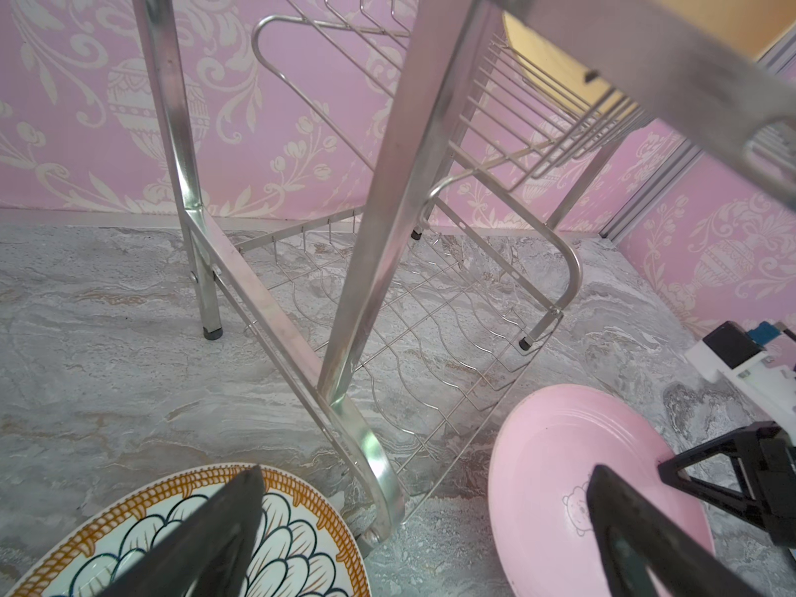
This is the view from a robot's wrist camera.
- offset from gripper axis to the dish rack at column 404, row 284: 2.4 centimeters left and 11.2 centimeters down.
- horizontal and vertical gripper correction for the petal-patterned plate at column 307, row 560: 8.4 centimeters left and 18.4 centimeters down.
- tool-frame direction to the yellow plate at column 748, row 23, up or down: Up.
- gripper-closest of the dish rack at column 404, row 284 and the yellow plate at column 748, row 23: The yellow plate.
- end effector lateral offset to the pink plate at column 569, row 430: 14.7 centimeters right.
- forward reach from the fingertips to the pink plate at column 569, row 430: 17.8 centimeters.
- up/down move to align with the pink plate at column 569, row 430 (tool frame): 17.6 centimeters down.
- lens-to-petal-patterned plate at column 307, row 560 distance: 24.3 centimeters.
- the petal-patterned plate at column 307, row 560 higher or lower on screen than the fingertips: Lower.
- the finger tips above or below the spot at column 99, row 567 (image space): Above.
